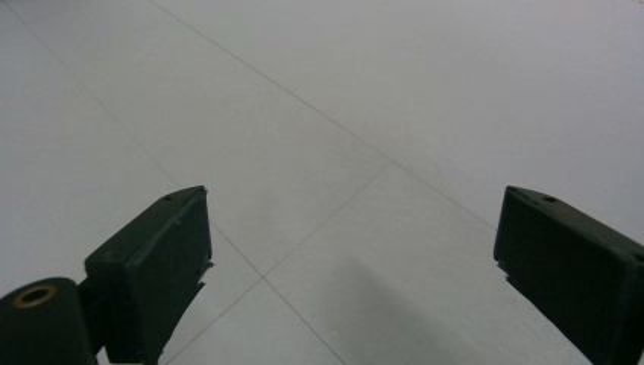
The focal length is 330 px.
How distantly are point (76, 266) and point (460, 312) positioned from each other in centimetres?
17.2

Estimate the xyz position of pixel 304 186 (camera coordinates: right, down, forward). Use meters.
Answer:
(-0.009, 0.002, 0.176)

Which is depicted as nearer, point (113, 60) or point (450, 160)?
point (450, 160)

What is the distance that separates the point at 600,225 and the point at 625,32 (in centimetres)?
29.5

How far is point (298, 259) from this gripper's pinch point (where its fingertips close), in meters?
0.05

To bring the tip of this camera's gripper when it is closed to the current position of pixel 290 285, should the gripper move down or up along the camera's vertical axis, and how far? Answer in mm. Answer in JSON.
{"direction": "down", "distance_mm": 39}

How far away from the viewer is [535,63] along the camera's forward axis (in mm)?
239

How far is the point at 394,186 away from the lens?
17.6 centimetres

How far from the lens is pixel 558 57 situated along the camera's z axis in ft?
0.80

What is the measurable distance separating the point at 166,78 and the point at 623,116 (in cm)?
30.0

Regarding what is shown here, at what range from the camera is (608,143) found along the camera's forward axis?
0.19m

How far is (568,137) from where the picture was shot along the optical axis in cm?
19.6

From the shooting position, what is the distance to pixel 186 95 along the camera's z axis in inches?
8.58

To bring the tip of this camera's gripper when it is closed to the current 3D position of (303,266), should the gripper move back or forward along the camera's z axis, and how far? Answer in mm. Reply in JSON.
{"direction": "forward", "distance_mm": 38}

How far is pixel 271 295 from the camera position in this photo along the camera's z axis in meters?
0.14

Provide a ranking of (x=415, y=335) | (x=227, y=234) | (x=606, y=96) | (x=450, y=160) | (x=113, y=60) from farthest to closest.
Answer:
(x=113, y=60)
(x=606, y=96)
(x=450, y=160)
(x=227, y=234)
(x=415, y=335)

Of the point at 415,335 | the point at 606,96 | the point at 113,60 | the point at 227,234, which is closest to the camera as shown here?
the point at 415,335

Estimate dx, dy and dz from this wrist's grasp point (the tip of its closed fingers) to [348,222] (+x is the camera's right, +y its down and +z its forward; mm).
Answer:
(5, 14, 51)

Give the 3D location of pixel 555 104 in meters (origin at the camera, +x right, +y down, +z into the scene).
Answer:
(0.152, -0.051, 0.213)

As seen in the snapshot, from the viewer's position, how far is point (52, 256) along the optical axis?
0.501 feet

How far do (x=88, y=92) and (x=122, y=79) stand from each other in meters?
0.02

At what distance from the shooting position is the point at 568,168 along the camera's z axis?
0.601 ft

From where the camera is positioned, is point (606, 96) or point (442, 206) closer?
point (442, 206)

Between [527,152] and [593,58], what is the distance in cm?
12.2

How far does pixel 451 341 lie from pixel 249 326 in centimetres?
8.2

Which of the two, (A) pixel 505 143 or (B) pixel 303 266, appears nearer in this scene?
(B) pixel 303 266

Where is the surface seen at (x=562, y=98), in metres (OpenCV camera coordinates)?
(0.160, -0.056, 0.217)
